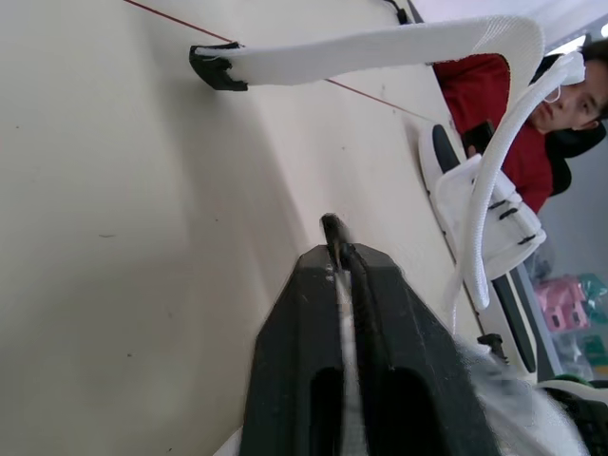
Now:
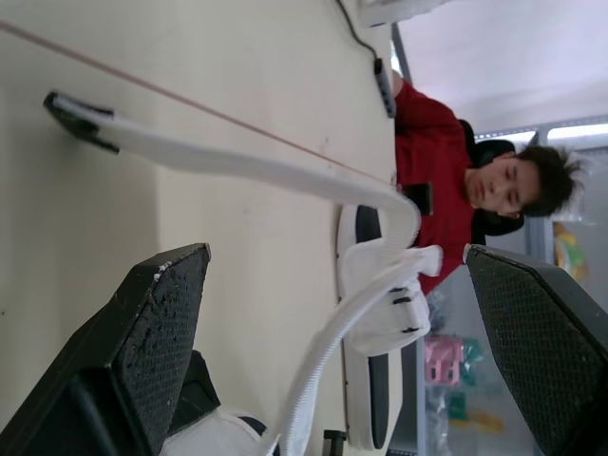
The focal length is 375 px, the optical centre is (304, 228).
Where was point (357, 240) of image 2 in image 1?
[443, 171]
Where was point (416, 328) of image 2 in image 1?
[532, 235]
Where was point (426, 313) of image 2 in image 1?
[537, 222]
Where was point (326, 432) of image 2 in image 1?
[480, 339]
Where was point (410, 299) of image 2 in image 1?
[516, 209]
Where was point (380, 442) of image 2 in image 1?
[532, 366]
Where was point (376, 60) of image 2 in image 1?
[399, 11]
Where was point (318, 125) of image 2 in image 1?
[372, 75]
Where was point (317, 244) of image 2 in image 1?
[408, 182]
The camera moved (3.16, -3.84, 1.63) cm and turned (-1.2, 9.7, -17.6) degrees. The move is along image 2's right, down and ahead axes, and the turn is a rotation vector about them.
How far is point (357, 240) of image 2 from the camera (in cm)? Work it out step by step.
In image 1: (443, 171)
Lens distortion: small
With the camera's turn undone = (443, 171) rotated by (1.2, -9.7, 17.6) degrees = (387, 199)
Parallax in y = 199 − 240 = -41 px
Pixels from centre = 199 − 228 = -29 px
Depth = (focal length × move down − pixels from centre × move ahead) ÷ parallax = (375 × (-3.84) − (-29) × 1.63) ÷ (-41) = (-1440 − (-47.27)) ÷ (-41) = -1392.73 ÷ (-41) = 34.0 cm
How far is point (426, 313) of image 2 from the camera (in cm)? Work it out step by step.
In image 1: (537, 222)
Lens distortion: small
With the camera's turn undone = (537, 222) rotated by (1.2, -9.7, 17.6) degrees = (450, 271)
Parallax in y = 271 − 313 = -42 px
Pixels from centre = 271 − 228 = 43 px
Depth = (focal length × move down − pixels from centre × move ahead) ÷ parallax = (375 × (-3.84) − 43 × 1.63) ÷ (-42) = (-1440 − 70.09) ÷ (-42) = -1510.09 ÷ (-42) = 36.0 cm
